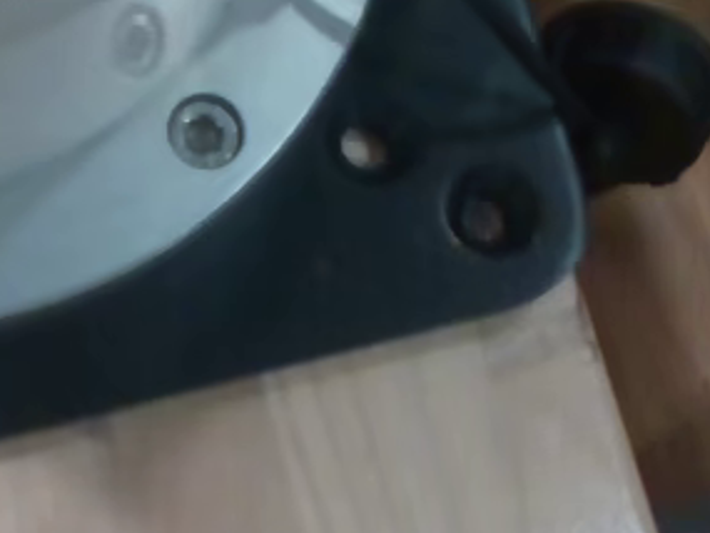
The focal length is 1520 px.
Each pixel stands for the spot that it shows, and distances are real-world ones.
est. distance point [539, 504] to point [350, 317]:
0.03 m.
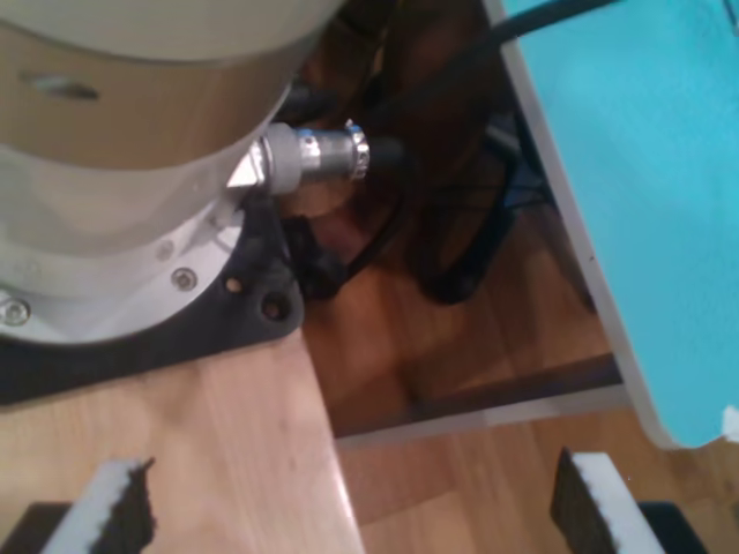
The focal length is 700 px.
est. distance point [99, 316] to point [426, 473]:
0.92 m.
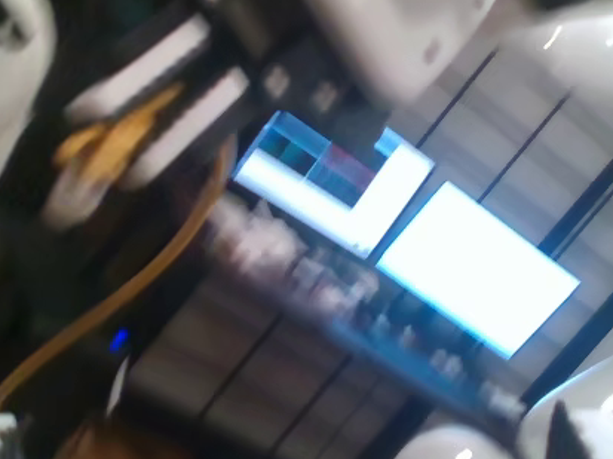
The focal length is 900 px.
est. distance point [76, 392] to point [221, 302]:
0.81 m.
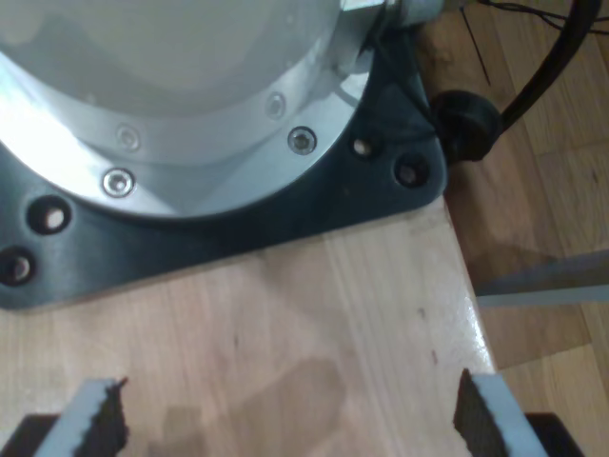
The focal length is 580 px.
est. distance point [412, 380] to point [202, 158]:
0.10 m.
